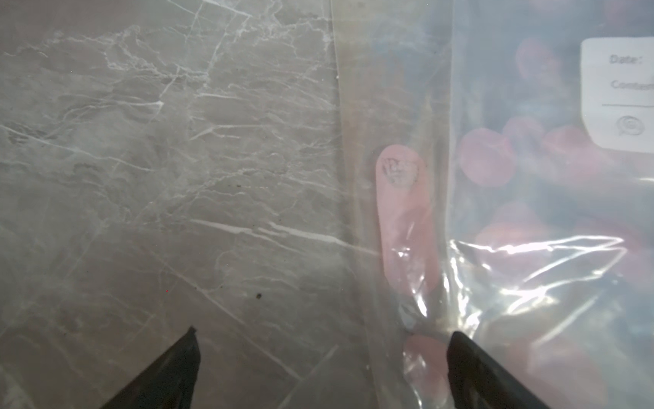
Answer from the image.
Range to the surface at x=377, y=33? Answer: approx. 13.9 centimeters
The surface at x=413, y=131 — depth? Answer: approx. 12.8 centimeters
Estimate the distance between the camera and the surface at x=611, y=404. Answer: approx. 10.4 centimeters
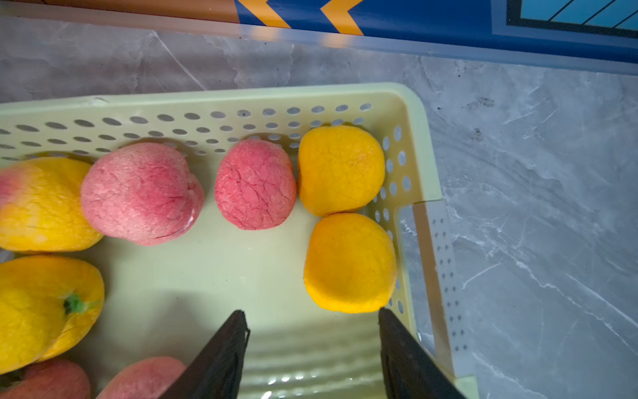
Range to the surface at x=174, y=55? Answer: approx. 21.3 centimeters
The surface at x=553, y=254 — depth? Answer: approx. 20.7 centimeters
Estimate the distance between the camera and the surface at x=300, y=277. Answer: approx. 18.4 centimeters
